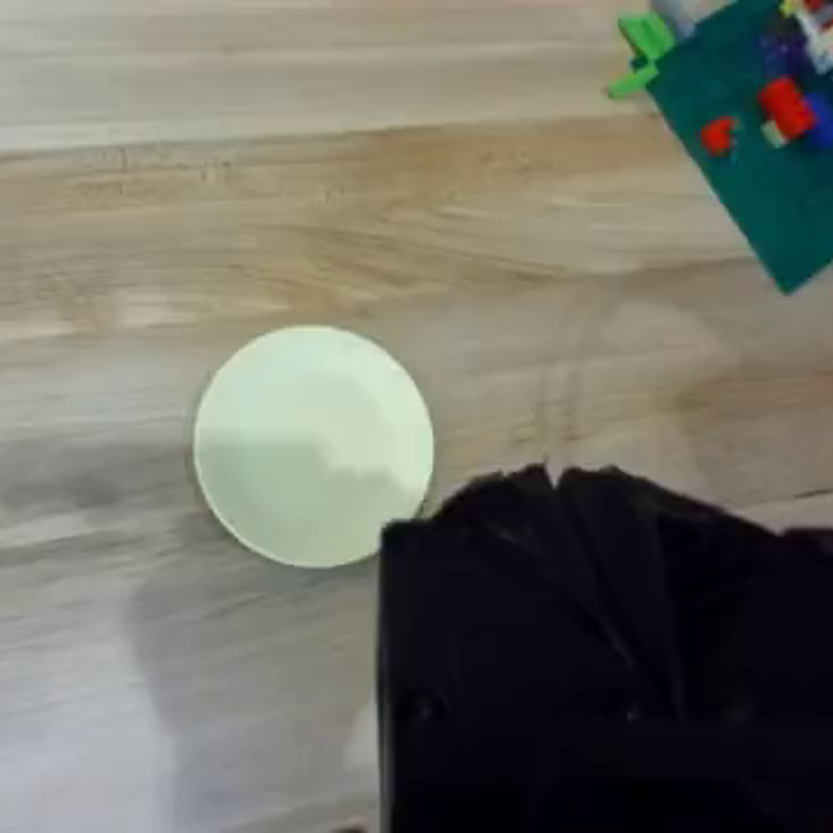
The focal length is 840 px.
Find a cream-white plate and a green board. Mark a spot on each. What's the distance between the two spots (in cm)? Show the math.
Cream-white plate: pixel (313, 431), depth ≈ 40.4 cm
Green board: pixel (808, 197), depth ≈ 49.6 cm
Offset across the image ≈ 31.7 cm
Depth offset = 49.6 - 40.4 = 9.2 cm
Distance = √(offset across the image² + depth offset²) = √(31.7² + 9.2²) = 33.0 cm
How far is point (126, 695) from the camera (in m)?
0.369
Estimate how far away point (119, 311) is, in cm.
39.6
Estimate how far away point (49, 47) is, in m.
0.410
